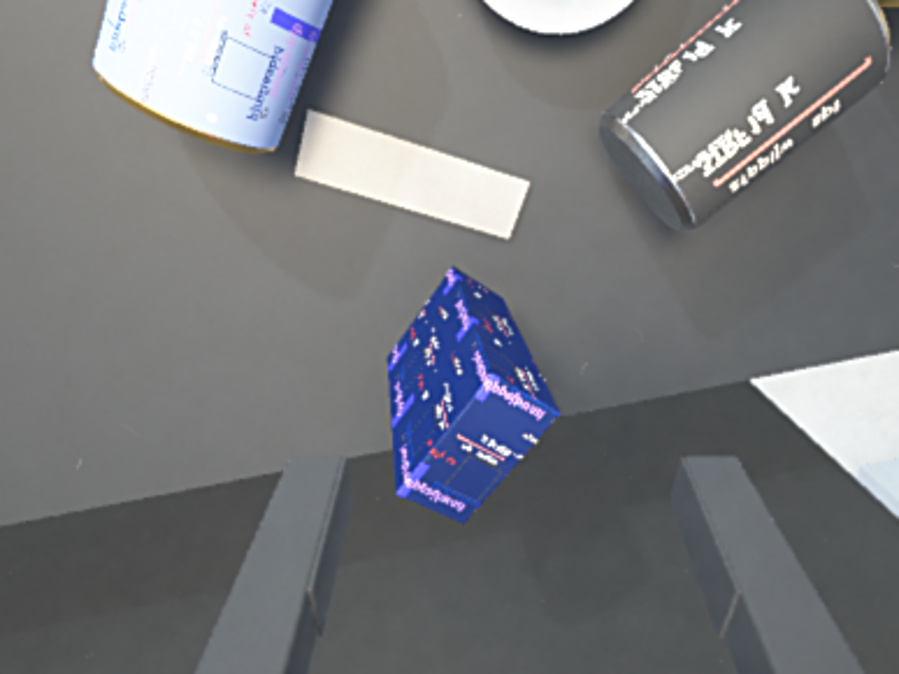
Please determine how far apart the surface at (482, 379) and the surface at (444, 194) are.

5.1 in

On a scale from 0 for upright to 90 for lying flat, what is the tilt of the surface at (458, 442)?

89°

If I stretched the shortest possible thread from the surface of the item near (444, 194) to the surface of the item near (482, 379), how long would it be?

1.0 in

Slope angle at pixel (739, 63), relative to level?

42°

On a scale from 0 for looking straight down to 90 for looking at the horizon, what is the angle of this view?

27°

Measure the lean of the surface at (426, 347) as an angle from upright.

0°

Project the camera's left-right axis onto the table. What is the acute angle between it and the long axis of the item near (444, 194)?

18°

